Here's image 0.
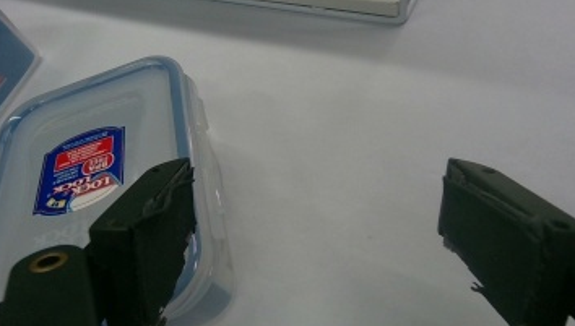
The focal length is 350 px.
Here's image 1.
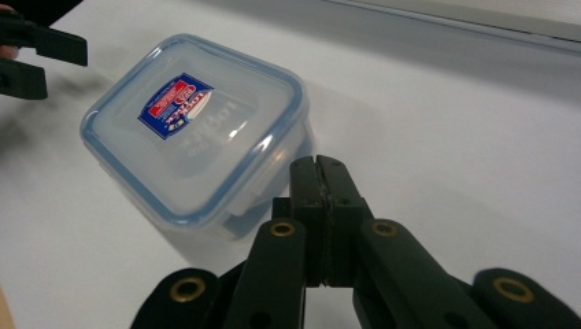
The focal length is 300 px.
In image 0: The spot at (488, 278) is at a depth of 0.077 m.
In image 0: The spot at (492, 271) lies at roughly 0.076 m from the camera.
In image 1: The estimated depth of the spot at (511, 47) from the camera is 0.177 m.
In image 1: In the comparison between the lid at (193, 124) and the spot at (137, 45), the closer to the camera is the lid at (193, 124).
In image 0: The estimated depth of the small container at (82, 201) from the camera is 0.130 m.
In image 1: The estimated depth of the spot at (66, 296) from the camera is 0.183 m.
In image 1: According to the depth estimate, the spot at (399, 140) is 0.169 m from the camera.
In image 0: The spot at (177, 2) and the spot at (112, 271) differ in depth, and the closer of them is the spot at (112, 271).
